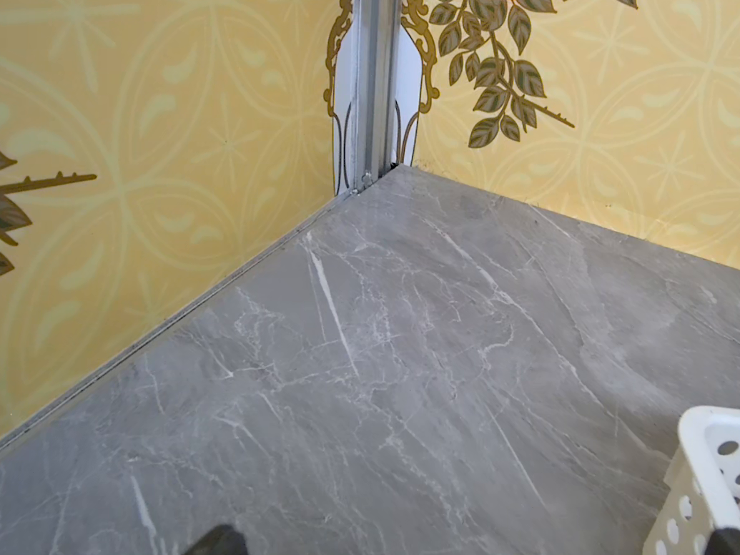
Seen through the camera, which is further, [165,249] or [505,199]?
[505,199]

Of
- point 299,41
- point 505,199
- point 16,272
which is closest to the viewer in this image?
point 16,272

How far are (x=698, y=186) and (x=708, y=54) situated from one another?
0.381 ft

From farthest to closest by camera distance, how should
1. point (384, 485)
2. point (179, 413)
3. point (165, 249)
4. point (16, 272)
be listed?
point (165, 249) > point (16, 272) > point (179, 413) > point (384, 485)

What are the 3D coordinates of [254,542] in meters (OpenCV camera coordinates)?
(-0.046, 0.107, 0.219)

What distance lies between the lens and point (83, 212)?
31.8 centimetres

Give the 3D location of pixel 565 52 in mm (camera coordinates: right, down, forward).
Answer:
(193, -206, 440)

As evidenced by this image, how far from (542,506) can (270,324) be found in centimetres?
19.8

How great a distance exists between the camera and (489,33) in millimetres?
470

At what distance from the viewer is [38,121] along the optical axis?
283mm

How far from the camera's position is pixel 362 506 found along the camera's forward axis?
0.752 ft

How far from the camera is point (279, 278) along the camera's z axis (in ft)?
1.219

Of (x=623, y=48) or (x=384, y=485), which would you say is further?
(x=623, y=48)

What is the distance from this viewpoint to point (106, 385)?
289 mm

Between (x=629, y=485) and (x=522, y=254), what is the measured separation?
0.725 feet

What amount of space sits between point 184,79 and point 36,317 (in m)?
0.161

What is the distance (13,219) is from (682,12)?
50.1cm

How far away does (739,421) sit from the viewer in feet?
0.535

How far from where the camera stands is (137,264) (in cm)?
36.2

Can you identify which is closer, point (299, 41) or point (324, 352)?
point (324, 352)

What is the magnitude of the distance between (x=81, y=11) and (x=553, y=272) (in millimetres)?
348

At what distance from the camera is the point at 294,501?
0.233 meters

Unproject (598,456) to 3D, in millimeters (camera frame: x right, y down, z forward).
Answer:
(128, 94, 246)
